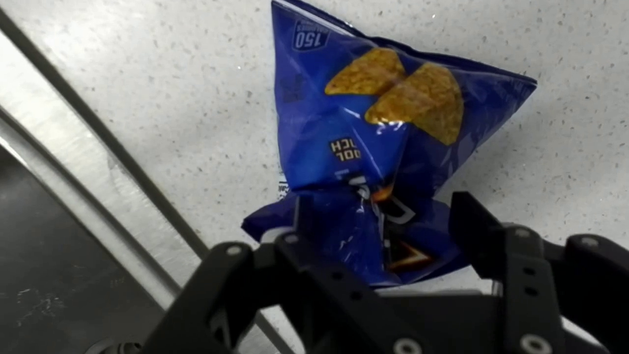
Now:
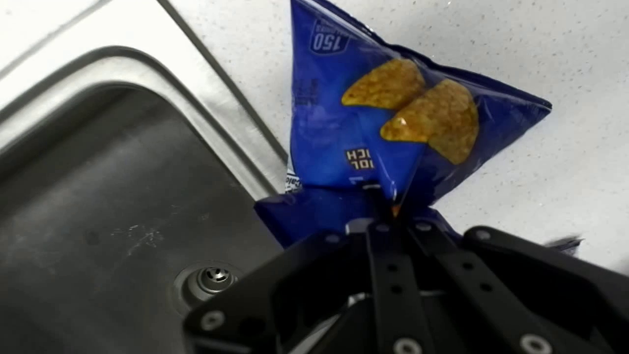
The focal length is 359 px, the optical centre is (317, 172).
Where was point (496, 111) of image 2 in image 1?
moved
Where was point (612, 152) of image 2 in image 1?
out of view
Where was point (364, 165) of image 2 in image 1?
moved
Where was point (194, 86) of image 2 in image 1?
[33, 127]
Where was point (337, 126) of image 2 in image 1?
moved
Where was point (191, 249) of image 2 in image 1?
[102, 320]
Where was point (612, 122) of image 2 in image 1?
out of view
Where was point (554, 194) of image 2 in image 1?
hidden
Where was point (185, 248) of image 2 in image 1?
[93, 319]
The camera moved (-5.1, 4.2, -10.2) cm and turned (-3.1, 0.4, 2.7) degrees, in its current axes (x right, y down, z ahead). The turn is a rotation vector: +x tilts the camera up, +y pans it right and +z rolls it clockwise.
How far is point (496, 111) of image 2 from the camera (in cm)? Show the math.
Same point in image 1: it moved, so can't triangulate
Depth by eye ≈ 13.7 cm
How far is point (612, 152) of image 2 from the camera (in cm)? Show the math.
Same point in image 1: out of view, so can't triangulate
Depth by eye ≈ 36.4 cm
